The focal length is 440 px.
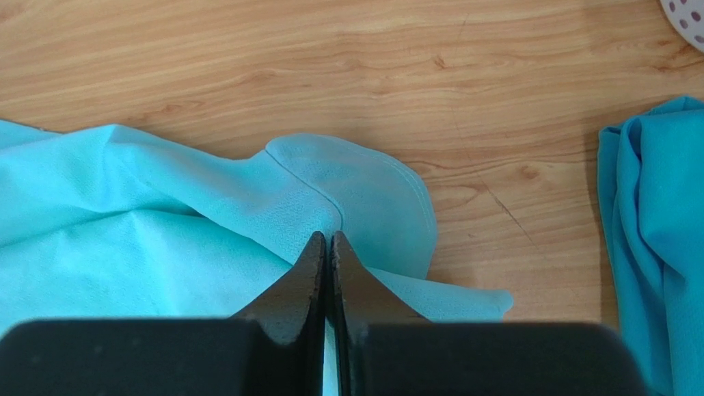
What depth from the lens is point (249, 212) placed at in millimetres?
221

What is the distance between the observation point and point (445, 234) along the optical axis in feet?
0.84

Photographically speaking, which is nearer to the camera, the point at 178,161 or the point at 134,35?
the point at 178,161

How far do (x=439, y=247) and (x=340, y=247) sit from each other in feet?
0.45

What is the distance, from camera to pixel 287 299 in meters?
0.09

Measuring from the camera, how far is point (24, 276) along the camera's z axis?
0.27 metres

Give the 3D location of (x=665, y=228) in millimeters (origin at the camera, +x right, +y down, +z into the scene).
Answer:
(151, 15, 217)

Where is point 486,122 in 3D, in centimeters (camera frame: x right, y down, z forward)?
(7.9, -4.5, 26.1)

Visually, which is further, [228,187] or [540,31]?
[540,31]

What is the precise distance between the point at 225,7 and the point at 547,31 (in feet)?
0.67

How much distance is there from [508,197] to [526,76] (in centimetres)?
7.3

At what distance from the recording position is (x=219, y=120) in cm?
27.7

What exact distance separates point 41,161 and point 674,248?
1.141 ft

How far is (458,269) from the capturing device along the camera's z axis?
252 millimetres

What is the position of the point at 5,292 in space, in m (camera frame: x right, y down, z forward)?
(-0.223, 0.061, 0.272)

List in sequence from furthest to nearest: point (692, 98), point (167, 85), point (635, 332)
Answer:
point (167, 85) > point (692, 98) > point (635, 332)

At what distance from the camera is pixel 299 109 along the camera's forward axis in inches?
10.75

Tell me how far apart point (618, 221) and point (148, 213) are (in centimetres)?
25.9

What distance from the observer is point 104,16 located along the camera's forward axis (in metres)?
0.29

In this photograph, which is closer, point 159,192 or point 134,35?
point 159,192

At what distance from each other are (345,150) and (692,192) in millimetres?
170

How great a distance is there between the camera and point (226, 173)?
242 millimetres

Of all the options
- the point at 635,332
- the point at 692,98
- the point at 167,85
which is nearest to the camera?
the point at 635,332
